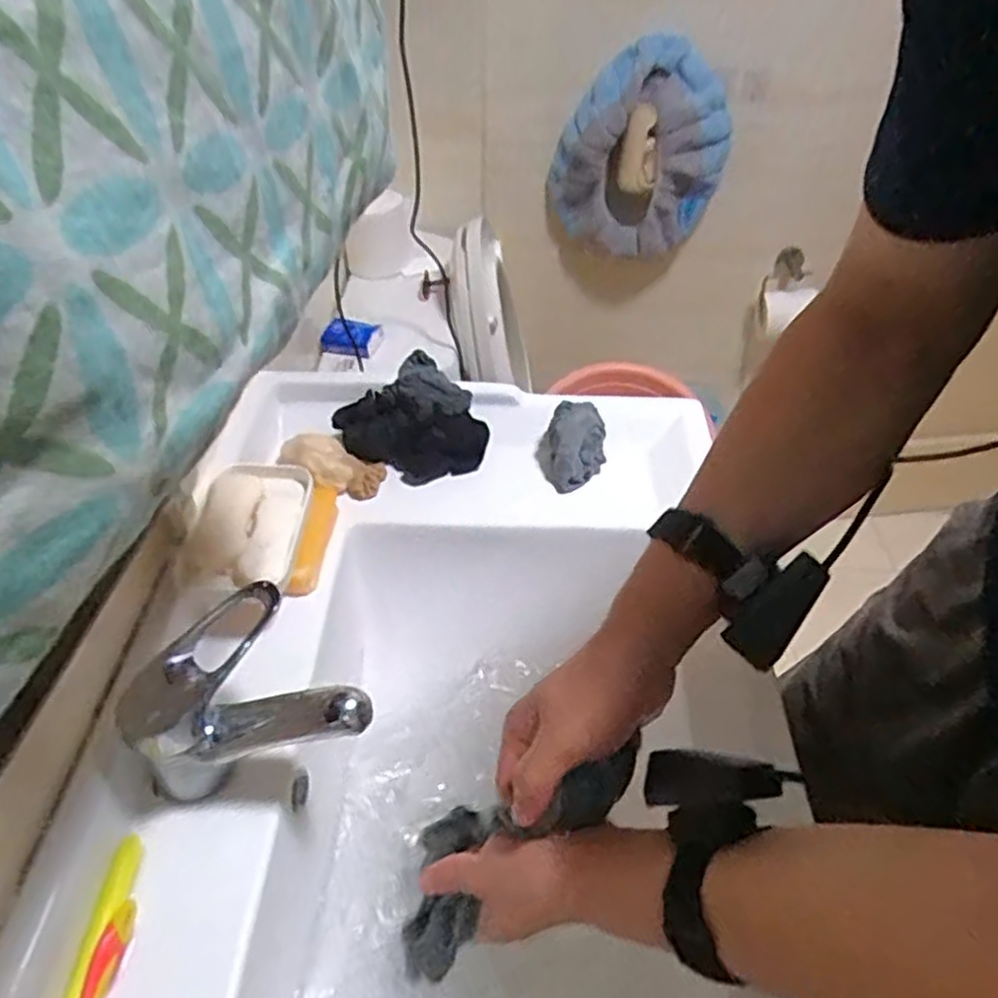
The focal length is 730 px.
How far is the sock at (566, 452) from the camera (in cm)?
70.9
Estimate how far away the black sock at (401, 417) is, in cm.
71.1
